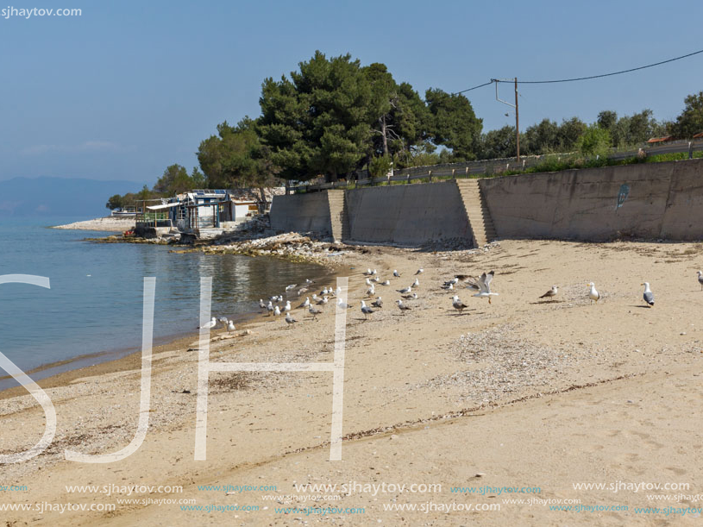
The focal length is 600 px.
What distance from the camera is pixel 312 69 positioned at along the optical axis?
184 ft

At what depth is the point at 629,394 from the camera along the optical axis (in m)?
7.33

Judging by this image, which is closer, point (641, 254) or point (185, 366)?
point (185, 366)

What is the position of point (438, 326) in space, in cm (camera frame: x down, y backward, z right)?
(142, -1357, 196)

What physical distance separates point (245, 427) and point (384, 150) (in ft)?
184

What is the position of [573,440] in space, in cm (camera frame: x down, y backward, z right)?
(181, -617, 227)

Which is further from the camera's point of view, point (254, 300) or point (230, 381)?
point (254, 300)

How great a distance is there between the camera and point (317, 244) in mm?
47027

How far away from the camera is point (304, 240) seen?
48932 millimetres

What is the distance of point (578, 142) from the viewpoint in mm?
50152

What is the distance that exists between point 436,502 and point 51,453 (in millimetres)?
5603

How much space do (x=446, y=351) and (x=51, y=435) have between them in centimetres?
660

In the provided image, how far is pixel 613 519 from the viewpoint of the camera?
4.80m

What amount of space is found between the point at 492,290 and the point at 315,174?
1607 inches

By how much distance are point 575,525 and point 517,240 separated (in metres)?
24.3

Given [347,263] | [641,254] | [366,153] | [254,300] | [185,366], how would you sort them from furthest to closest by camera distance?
[366,153] > [347,263] > [254,300] > [641,254] > [185,366]

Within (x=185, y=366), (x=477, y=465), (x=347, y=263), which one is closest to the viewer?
(x=477, y=465)

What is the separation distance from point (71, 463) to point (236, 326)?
11.2 metres

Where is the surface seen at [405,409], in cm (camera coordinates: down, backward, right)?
(194, -803, 72)

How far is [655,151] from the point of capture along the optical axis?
80.4 ft

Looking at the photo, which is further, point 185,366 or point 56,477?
point 185,366

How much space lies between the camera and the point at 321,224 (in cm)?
5168

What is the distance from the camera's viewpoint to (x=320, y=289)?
26.4m
